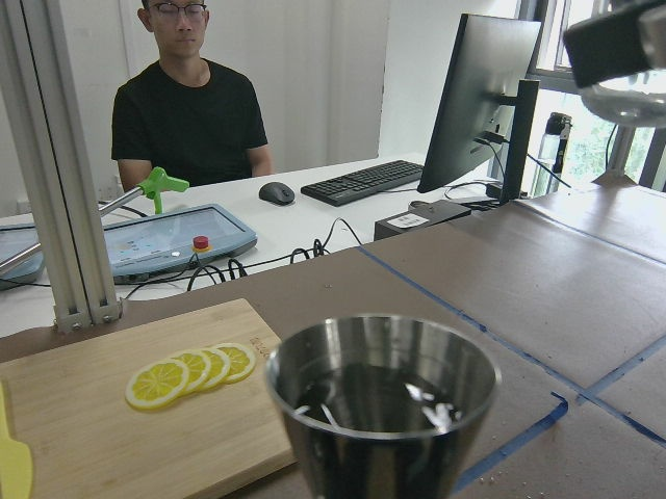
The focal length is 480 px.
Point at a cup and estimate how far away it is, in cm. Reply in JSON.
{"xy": [382, 399], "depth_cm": 13.8}
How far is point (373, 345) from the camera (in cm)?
14.1
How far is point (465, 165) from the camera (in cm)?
105.1
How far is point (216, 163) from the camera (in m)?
1.57
